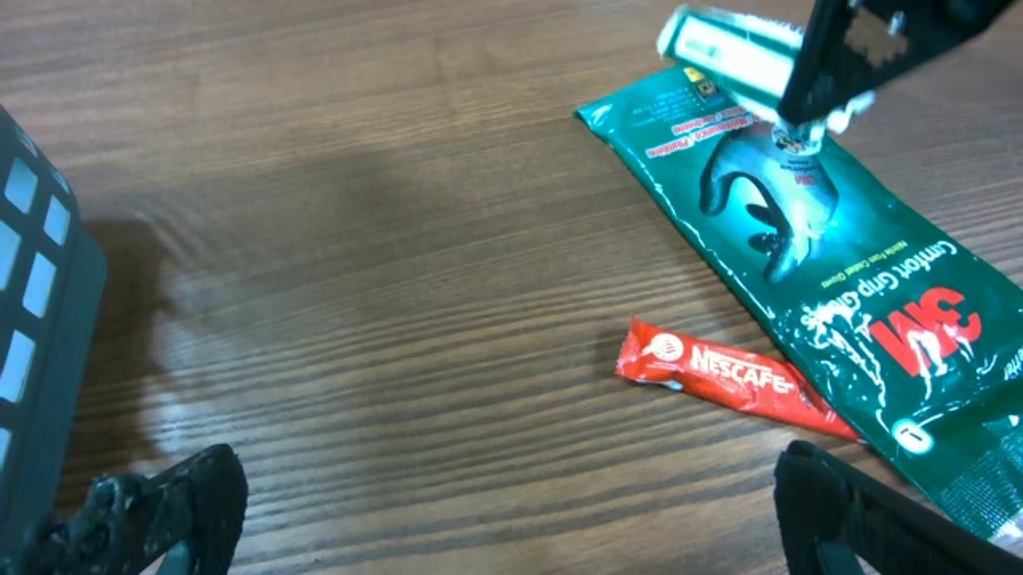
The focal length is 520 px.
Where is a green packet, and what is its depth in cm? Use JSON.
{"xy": [886, 310], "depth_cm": 26.2}
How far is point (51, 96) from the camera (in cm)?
33.8
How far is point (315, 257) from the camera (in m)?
0.282
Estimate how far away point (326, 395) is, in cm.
24.5
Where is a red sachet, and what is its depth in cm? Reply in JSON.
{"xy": [752, 382], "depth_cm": 24.5}
